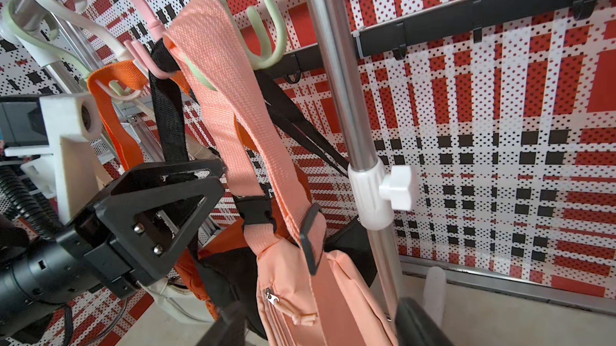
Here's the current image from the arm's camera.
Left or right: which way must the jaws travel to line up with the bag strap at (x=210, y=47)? left
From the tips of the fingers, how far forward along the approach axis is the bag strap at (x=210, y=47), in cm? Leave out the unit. 12.5
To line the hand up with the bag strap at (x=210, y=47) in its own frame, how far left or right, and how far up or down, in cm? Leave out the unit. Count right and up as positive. -7.2, 8.1
